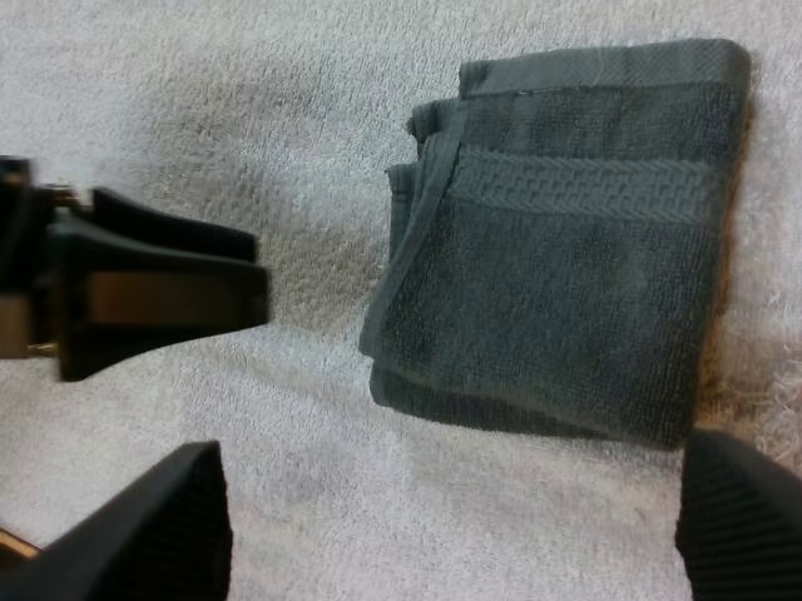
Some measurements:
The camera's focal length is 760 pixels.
**Question:** Estimate depth: the folded towel.
**Answer:** It's roughly 31 centimetres from the lens.

**Question:** In this image, is the folded towel narrower than 6 centimetres?
**Answer:** no

